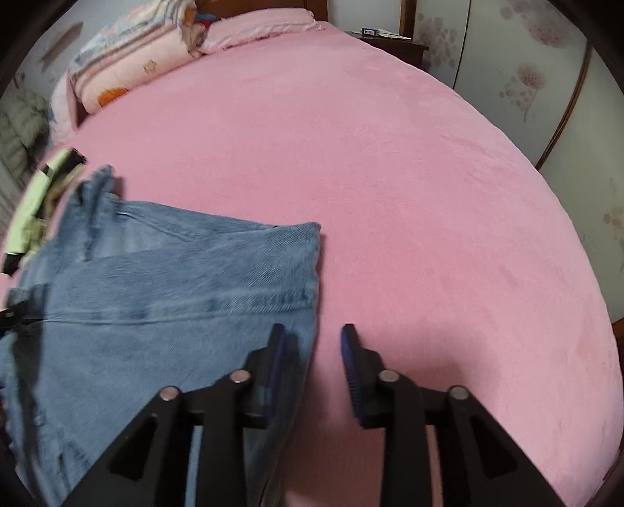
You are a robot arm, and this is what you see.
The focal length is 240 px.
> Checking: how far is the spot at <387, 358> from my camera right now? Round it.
I'd say 12 centimeters.
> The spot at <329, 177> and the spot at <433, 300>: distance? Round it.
Straight line: 13 centimeters.
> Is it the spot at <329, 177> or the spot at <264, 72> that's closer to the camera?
The spot at <329, 177> is in front.
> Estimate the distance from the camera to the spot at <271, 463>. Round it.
Its depth is about 8 centimeters.
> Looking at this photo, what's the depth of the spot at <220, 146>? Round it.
Roughly 23 centimeters.
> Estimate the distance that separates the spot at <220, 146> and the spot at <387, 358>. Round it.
Around 27 centimeters.
